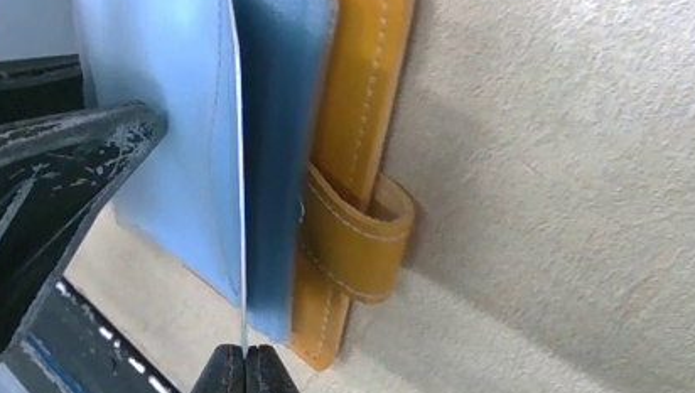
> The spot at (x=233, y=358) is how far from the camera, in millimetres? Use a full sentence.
The distance between the camera and the spot at (x=233, y=358) comes out to 129 mm.
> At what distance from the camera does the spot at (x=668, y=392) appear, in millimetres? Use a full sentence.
The z-distance from the camera to the spot at (x=668, y=392) is 133 mm.
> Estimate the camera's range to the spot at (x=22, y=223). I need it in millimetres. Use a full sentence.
Along the camera's viewing axis, the spot at (x=22, y=223) is 170 mm out.
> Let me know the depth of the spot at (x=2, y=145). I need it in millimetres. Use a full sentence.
The image puts the spot at (x=2, y=145) at a depth of 151 mm.
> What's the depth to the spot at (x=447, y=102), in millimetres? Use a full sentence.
The camera sees the spot at (x=447, y=102) at a depth of 141 mm.
